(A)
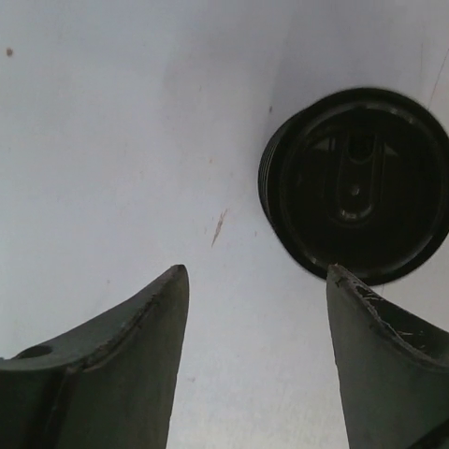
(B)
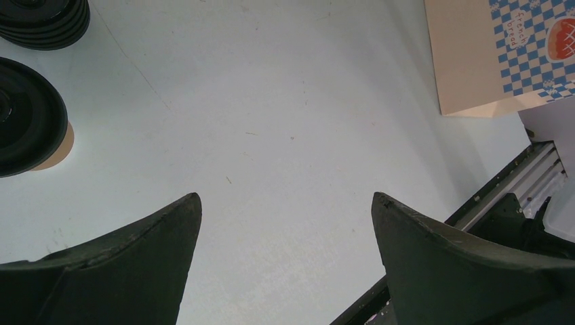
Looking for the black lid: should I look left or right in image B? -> Left.
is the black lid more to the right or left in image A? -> Right.
